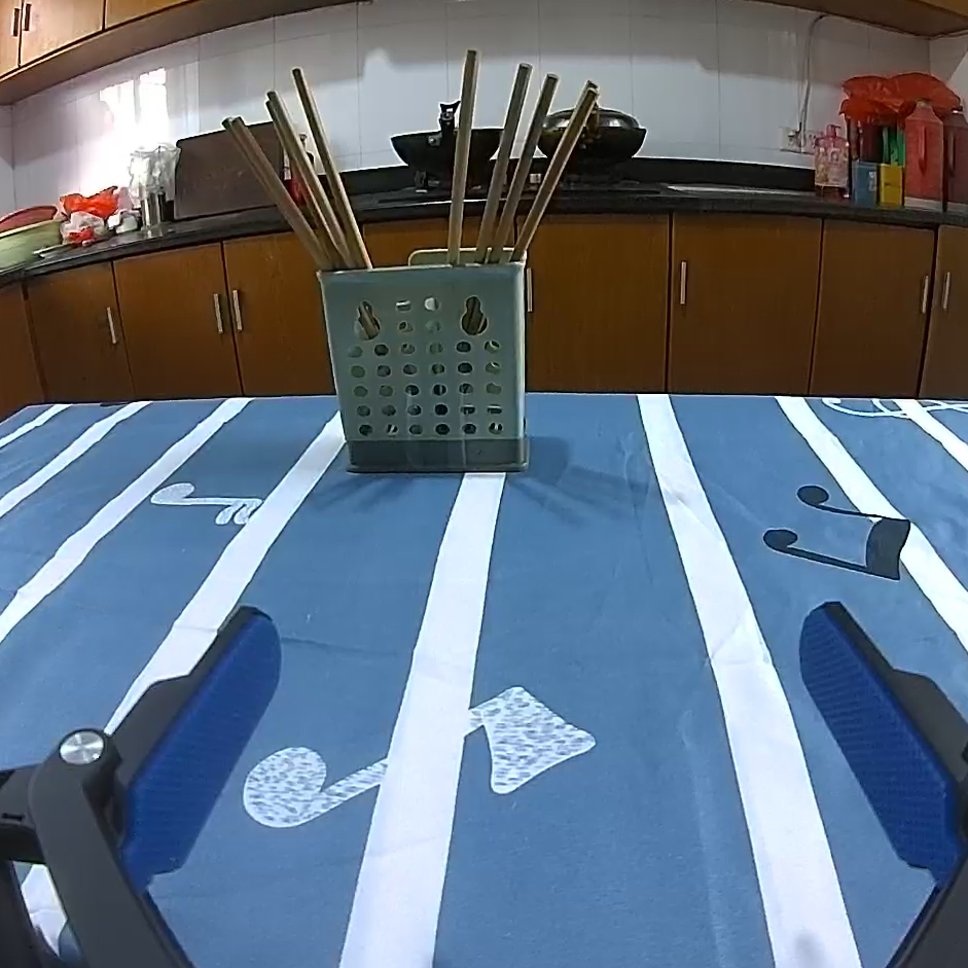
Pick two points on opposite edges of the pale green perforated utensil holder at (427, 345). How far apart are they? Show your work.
Actual span ≈ 12.8 cm
Opposite edges: (332, 363), (523, 359)
Span in the image = √((523 − 332)² + (363 − 359)²) = 191 px
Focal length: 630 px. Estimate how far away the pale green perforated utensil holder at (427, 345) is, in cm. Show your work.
Depth = focal length × actual span / span in the image = 630 × 12.8 / 191 = 42.2 cm
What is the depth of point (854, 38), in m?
1.719
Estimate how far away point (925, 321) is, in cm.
156.4
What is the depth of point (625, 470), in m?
0.435
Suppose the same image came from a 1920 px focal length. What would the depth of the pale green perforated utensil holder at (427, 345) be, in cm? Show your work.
Depth = focal length × actual span / span in the image = 1920 × 12.8 / 191 = 128.7 cm
